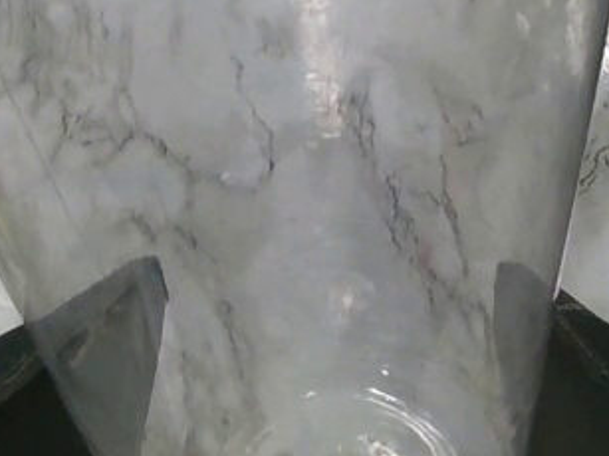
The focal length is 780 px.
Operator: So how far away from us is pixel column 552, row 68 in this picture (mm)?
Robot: 295 mm
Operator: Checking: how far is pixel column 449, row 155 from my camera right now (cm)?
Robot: 30.0 cm
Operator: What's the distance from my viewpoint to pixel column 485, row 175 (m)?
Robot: 0.299 m
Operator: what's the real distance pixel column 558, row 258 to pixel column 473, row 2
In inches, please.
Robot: 4.1 in
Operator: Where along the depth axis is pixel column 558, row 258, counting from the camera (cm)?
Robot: 28.8 cm
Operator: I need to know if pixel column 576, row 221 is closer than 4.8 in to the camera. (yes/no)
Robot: no
